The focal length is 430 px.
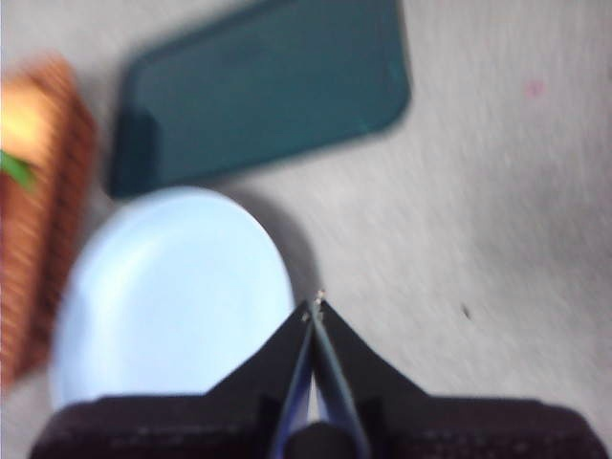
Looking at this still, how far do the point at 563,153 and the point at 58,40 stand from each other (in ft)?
1.727

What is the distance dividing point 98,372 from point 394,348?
0.213 metres

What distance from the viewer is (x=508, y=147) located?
0.242 m

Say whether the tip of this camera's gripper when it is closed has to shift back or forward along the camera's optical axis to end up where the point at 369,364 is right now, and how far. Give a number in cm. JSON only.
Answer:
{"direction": "back", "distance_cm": 3.3}

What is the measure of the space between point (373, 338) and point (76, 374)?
0.211m

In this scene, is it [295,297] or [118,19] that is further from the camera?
[118,19]

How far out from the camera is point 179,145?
0.350 meters

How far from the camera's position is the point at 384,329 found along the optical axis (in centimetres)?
24.4

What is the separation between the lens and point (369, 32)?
299 millimetres

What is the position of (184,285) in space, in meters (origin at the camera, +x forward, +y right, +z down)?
(0.310, -0.093, 0.041)

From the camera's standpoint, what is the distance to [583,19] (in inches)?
9.57

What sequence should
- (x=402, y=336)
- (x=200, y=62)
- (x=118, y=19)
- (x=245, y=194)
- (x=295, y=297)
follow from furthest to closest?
(x=118, y=19)
(x=200, y=62)
(x=245, y=194)
(x=295, y=297)
(x=402, y=336)

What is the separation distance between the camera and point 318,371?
4.46 inches

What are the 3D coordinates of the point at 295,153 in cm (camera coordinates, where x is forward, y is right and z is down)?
(29.9, -1.3, -5.2)

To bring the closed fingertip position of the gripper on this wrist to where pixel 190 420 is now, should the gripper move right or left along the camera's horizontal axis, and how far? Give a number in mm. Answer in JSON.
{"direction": "left", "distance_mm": 16}

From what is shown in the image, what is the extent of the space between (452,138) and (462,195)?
0.037 meters

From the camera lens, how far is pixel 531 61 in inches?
9.83

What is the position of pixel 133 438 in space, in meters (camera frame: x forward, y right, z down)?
(0.053, -0.022, 0.026)

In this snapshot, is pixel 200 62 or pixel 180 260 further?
pixel 200 62

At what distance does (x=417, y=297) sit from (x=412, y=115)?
11.5 centimetres

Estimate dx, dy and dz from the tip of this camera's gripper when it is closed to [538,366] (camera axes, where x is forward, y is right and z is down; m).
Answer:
(0.085, 0.107, 0.037)

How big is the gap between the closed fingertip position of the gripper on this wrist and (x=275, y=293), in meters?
0.140

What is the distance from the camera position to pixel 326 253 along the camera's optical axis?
10.76 inches

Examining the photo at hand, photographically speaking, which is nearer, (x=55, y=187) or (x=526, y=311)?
(x=526, y=311)

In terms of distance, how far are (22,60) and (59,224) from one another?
313 mm

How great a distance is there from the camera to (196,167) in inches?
13.20

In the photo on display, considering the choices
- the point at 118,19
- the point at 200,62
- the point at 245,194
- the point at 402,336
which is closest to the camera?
the point at 402,336
